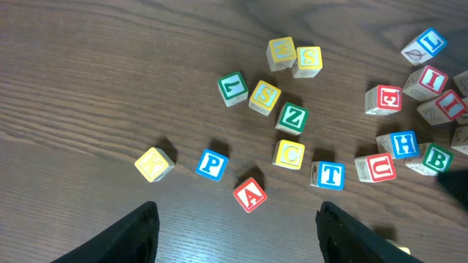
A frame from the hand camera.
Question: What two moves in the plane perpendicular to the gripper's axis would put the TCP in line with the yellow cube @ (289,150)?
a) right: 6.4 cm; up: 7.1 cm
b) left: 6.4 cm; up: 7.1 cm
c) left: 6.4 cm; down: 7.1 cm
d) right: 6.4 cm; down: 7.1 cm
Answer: d) right: 6.4 cm; down: 7.1 cm

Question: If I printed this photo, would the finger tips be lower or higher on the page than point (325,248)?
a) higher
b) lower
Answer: a) higher

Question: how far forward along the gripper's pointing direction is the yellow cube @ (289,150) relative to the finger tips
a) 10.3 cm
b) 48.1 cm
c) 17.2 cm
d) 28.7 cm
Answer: c) 17.2 cm

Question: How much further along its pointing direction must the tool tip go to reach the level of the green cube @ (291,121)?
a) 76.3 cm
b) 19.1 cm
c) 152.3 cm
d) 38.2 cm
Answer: b) 19.1 cm

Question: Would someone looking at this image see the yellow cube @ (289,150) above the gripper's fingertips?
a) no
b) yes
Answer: b) yes

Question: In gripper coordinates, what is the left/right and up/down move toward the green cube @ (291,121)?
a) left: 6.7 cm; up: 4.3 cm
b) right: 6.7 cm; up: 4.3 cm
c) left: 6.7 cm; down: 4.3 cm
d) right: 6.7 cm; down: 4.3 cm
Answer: d) right: 6.7 cm; down: 4.3 cm

